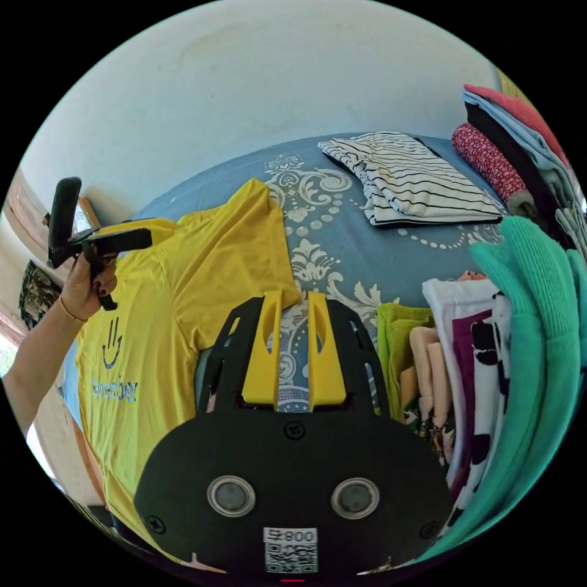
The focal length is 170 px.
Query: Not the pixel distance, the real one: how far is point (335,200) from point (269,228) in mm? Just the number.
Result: 129
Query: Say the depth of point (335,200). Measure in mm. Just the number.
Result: 276
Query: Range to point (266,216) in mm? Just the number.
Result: 282
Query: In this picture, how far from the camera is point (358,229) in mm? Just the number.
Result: 239
